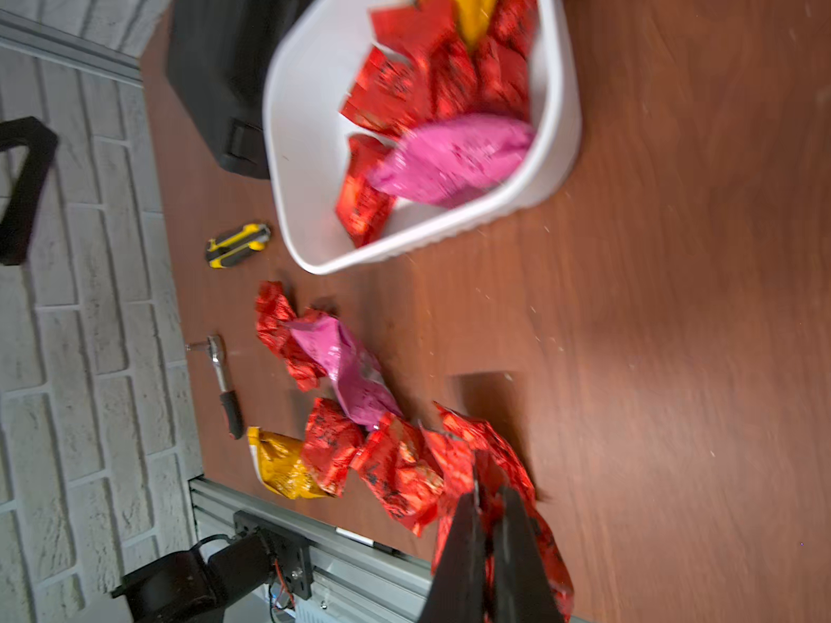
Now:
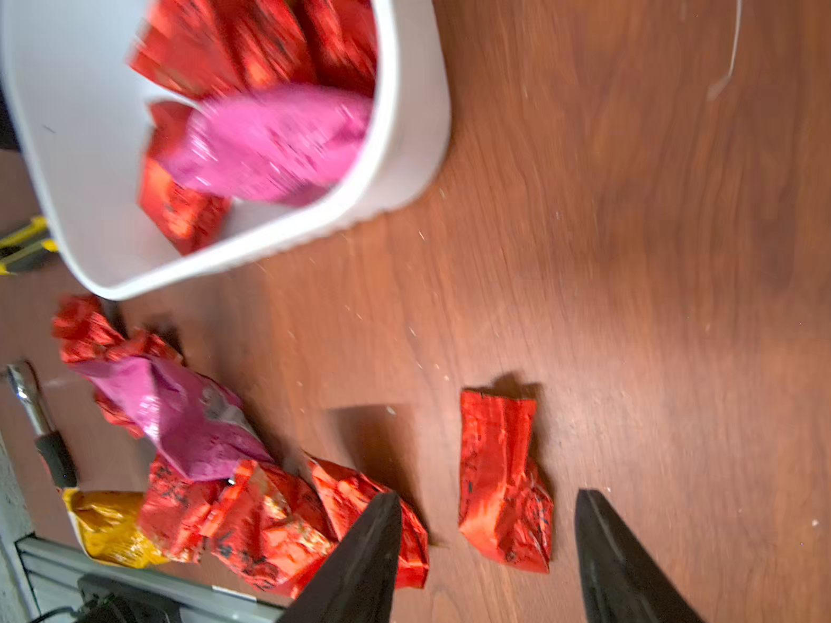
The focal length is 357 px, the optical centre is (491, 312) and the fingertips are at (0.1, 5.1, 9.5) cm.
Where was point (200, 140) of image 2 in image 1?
[400, 156]
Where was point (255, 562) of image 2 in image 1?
[392, 493]
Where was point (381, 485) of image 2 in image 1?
[501, 437]
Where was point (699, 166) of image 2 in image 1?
[807, 162]
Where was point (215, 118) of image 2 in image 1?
[414, 139]
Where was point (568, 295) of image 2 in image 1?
[678, 277]
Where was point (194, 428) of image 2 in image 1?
[352, 382]
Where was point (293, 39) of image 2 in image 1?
[469, 83]
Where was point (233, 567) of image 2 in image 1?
[376, 493]
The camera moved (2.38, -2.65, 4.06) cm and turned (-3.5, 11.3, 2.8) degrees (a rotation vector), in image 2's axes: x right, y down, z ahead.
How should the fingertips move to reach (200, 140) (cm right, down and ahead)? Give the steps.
In image 1: (400, 156)
Lens distortion: small
Without the rotation = (400, 156) rotated by (3.5, -11.3, -2.8) degrees = (307, 123)
Disparity in x = 307 - 200 = 107 px
Pixels from centre = 307 - 491 = -184 px
Depth = (focal length × move right - pixels from centre × move ahead) / disparity = (357 × 2.38 - (-184) × 4.06) / 107 = (849.66 - (-747.04)) / 107 = 1596.7 / 107 = 14.9 cm
Right of the camera ≈ -12.1 cm
Down from the camera ≈ -6.7 cm
From the fingertips = (right, down, depth) - fingertips = (-12.1, -6.7, 14.9) - (0.1, 5.1, 9.5) = (-12.2, -11.8, 5.4) cm
Would the fingertips close on that exact spot? no
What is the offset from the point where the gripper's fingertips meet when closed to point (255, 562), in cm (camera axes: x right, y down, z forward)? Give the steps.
In image 1: (392, 493)
Lens distortion: small
Without the rotation = (392, 493) rotated by (3.5, -11.3, -2.8) degrees = (324, 485)
Disparity in y = 485 - 562 = -77 px
Pixels from centre = 485 - 312 = 173 px
Depth = (focal length × move down - pixels from centre × move ahead) / disparity = (357 × (-2.65) - 173 × 4.06) / (-77) = (-946.05 - 702.38) / (-77) = -1648.43 / (-77) = 21.4 cm
Right of the camera ≈ -14.2 cm
Down from the camera ≈ 14.1 cm
From the fingertips = (right, down, depth) - fingertips = (-14.2, 14.1, 21.4) - (0.1, 5.1, 9.5) = (-14.3, 9.0, 11.9) cm
Would the fingertips close on that exact spot? no
